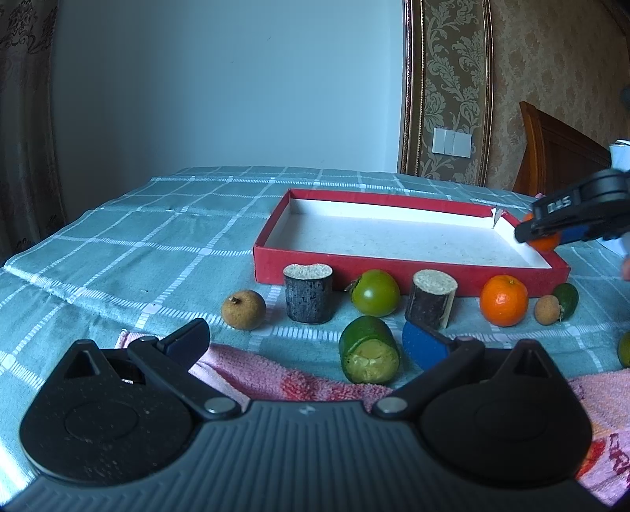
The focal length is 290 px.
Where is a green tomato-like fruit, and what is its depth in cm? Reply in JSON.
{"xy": [375, 293], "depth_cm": 19.9}
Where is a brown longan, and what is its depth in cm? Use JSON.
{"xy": [243, 309], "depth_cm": 18.3}
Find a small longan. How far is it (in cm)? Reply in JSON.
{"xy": [547, 309], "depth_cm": 18.0}
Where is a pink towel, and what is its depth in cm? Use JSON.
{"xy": [276, 374], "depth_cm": 13.4}
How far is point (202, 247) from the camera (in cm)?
30.7
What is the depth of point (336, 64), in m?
0.811
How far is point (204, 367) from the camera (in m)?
0.149
